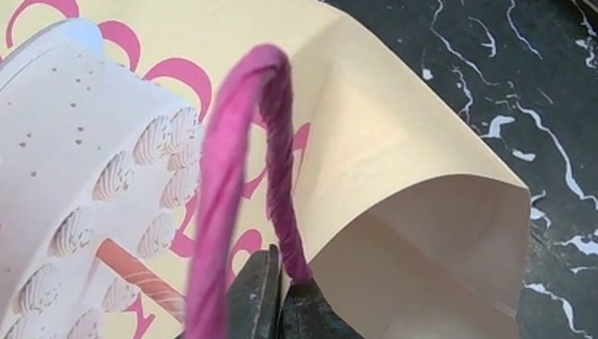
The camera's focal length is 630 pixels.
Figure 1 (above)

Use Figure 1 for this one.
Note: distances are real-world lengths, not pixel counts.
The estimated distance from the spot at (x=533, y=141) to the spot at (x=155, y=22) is 21 cm.
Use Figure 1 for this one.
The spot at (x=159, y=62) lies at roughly 20 cm from the camera.
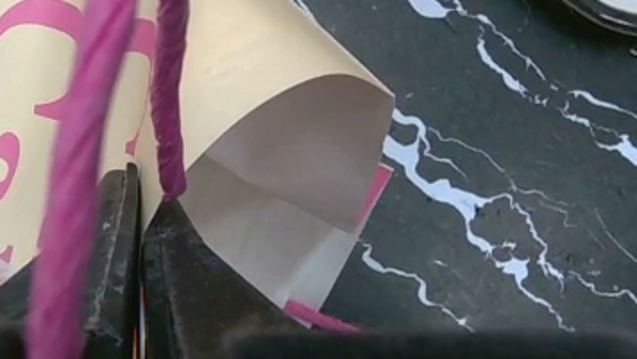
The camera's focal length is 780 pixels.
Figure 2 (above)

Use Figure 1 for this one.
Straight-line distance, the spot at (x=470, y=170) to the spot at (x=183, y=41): 10 cm.
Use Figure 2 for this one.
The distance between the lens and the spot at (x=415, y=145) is 31 cm.
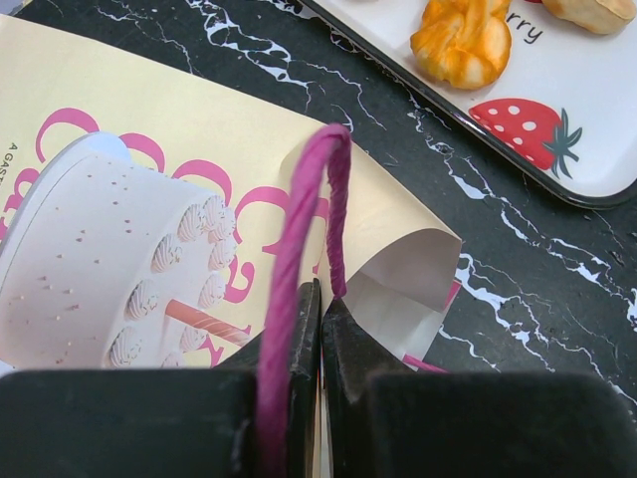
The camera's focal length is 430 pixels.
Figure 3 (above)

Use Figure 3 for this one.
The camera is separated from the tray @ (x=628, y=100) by 32 cm.
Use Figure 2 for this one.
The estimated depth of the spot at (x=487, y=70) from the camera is 32 cm.
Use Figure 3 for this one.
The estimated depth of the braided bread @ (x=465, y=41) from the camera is 30 cm.
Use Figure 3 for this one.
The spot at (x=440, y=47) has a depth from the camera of 30 cm.
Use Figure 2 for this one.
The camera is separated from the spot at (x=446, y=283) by 31 cm.
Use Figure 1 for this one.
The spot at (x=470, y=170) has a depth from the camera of 15 cm.
